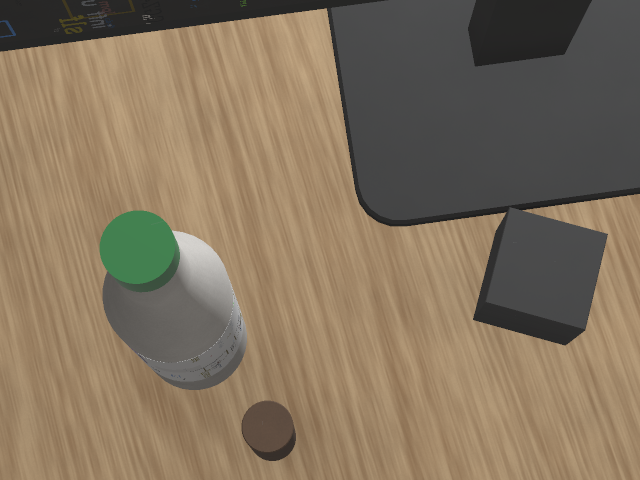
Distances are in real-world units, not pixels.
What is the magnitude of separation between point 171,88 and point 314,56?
0.090 metres

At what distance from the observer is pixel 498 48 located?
712 mm

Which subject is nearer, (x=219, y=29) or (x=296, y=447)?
(x=296, y=447)

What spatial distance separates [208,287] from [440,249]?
20.8 cm

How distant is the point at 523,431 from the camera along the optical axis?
2.278 ft

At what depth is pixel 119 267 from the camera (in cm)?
48.1

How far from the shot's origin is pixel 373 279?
0.715 m

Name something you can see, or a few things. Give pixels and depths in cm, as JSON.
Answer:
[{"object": "bottle", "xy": [171, 301], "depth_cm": 52.5}]

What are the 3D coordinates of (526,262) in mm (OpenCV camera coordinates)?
(112, 12, 661)

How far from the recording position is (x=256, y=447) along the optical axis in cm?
62.3

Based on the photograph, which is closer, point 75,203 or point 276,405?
point 276,405

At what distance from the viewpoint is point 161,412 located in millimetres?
697

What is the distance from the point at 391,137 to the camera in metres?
0.725

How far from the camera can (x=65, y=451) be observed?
69.2 cm

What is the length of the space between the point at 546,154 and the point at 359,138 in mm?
111

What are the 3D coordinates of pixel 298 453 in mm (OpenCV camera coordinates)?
(-12, 121, 692)

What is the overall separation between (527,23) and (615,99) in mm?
87
